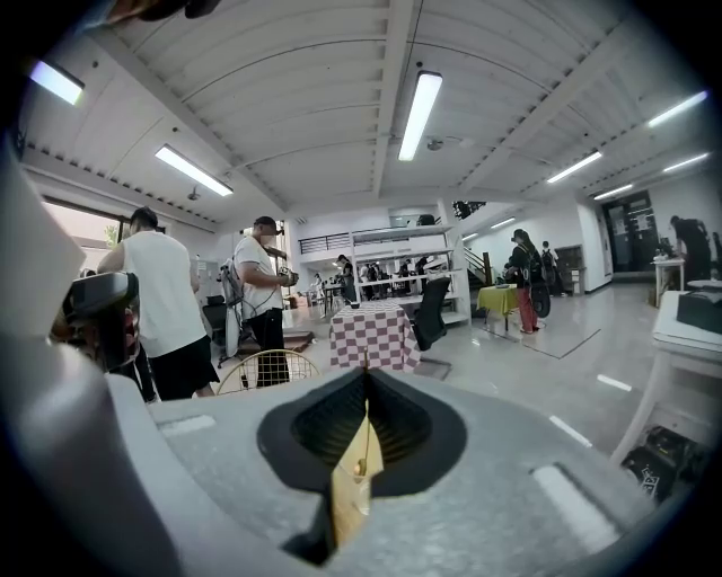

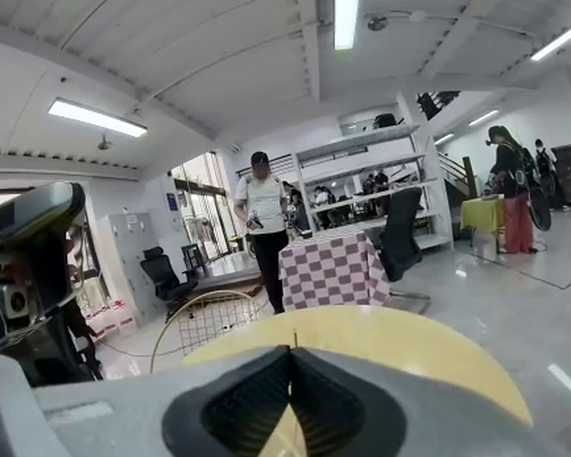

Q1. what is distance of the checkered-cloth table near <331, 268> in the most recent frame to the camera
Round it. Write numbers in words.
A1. one hundred thirty-seven centimetres

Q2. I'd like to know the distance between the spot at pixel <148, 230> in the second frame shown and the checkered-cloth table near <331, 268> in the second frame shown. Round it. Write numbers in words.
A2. three hundred seventy-five centimetres

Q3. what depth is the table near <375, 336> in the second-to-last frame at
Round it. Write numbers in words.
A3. one hundred forty-two centimetres

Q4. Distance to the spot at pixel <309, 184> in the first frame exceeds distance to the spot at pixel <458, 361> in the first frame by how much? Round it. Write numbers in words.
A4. one hundred fourteen centimetres

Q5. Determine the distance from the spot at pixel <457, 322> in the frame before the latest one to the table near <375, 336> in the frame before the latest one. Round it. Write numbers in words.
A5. two hundred fifty-nine centimetres

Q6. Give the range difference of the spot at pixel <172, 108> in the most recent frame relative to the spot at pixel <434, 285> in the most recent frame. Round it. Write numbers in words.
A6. seventy-nine centimetres

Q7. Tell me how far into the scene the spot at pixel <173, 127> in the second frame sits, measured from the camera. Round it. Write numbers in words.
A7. three hundred four centimetres

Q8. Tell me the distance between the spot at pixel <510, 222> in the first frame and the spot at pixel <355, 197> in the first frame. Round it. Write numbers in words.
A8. four hundred fifty-nine centimetres

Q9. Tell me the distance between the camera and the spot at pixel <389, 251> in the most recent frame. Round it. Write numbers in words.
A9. one hundred twenty-nine centimetres

